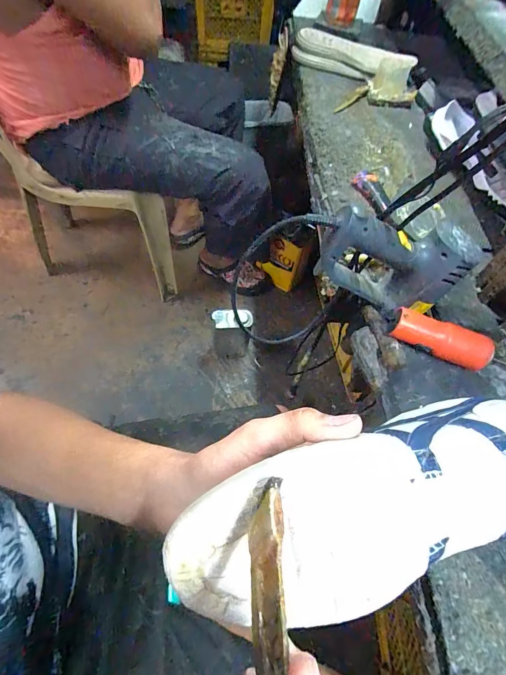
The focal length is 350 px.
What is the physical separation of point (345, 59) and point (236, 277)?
66.3 centimetres

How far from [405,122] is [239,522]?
32.95 inches

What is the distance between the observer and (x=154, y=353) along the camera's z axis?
1.11m

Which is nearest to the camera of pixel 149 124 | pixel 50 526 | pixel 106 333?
pixel 50 526

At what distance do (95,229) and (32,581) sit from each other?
1272 millimetres

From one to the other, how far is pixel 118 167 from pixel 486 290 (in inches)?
30.08

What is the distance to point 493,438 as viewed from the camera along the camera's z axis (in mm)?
205

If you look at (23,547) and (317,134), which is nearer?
(23,547)

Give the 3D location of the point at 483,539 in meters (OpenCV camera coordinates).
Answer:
(0.138, 0.120, 0.209)

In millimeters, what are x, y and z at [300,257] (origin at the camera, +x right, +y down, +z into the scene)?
(153, -261, 1133)

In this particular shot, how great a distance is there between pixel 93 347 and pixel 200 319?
35.2 centimetres

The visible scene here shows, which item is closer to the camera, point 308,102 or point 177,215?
point 308,102

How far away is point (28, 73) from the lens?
66.2 cm

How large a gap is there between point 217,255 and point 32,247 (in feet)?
2.29

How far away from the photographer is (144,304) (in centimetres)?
121.8

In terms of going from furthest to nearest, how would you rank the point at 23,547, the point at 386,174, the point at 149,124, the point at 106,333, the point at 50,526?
the point at 106,333, the point at 149,124, the point at 386,174, the point at 50,526, the point at 23,547

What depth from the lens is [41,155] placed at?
0.80 metres

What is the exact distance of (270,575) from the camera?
0.15 m

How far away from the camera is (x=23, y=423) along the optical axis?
303 millimetres

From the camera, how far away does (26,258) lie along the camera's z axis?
50.64 inches

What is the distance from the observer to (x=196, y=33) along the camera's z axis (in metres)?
1.61

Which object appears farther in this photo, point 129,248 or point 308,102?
point 129,248

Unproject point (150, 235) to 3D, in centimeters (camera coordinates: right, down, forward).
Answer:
(-29.4, -29.3, 100.2)
